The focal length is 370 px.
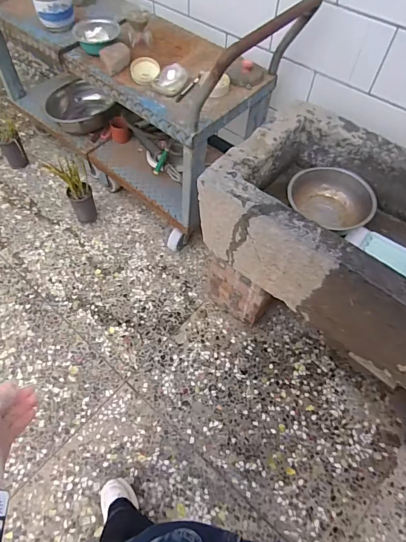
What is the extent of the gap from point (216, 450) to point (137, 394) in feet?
1.156

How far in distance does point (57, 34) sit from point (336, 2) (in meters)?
0.999

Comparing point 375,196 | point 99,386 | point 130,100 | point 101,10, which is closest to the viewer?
point 375,196

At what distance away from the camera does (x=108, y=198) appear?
6.169 feet

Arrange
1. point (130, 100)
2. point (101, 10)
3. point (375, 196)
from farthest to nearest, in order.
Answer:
point (101, 10) > point (130, 100) > point (375, 196)

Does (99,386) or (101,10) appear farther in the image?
(101,10)

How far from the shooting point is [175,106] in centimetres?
118.6

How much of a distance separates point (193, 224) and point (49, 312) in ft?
2.373

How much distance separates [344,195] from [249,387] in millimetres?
765

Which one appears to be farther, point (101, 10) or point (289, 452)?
point (101, 10)

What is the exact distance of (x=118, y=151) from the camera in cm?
176.1

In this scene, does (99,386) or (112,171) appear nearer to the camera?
(99,386)

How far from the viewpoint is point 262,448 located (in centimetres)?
130.9

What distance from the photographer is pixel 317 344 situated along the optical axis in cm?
151.9

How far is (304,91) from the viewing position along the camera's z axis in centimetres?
137.4

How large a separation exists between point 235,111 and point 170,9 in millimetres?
665

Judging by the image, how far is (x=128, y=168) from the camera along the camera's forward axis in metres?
1.691

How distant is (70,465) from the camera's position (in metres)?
1.233

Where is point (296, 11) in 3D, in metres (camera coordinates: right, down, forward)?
(0.246, -0.693, 1.034)

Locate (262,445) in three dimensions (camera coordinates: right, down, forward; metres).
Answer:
(0.206, 0.624, 1.314)

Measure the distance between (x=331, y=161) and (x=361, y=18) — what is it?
0.406 metres

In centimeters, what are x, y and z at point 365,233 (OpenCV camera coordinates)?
(47.8, -10.7, 113.9)

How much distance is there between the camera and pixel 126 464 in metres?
1.251
